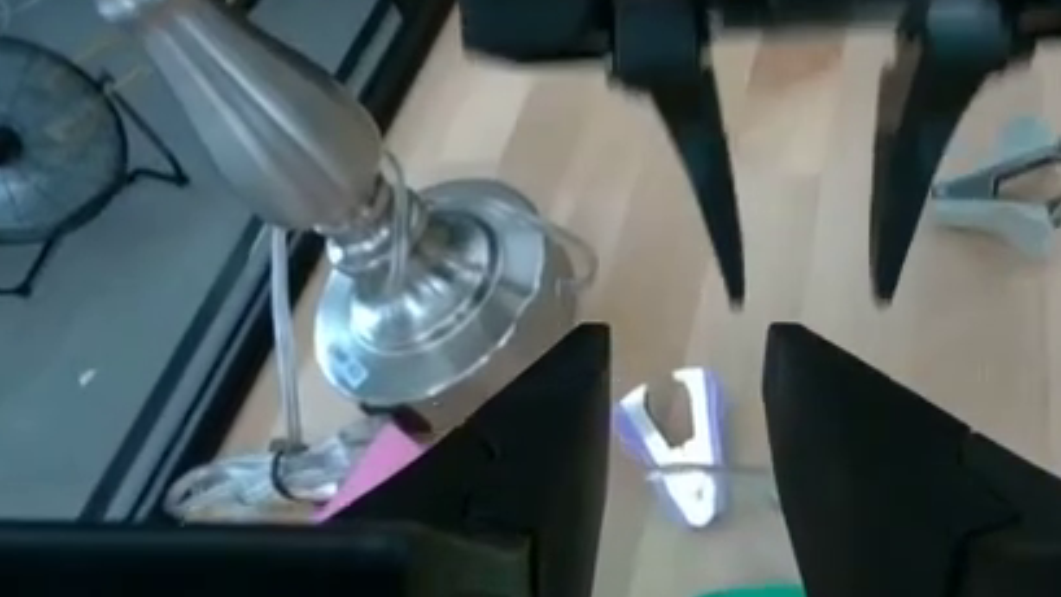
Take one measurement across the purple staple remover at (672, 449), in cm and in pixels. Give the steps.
Actual size: about 3.6 cm
Opposite edges: (630, 452), (718, 447)
Size in the image = sqrt((718 - 630)^2 + (452 - 447)^2) = 88 px
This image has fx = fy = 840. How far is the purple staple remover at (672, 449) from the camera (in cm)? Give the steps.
Depth = focal length * actual size / size in the image = 840 * 3.6 / 88 = 34.4 cm
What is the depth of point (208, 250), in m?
2.06
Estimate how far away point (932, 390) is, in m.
0.31
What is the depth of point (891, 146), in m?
0.24
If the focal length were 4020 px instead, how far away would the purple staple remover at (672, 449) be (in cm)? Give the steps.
Depth = focal length * actual size / size in the image = 4020 * 3.6 / 88 = 164.5 cm
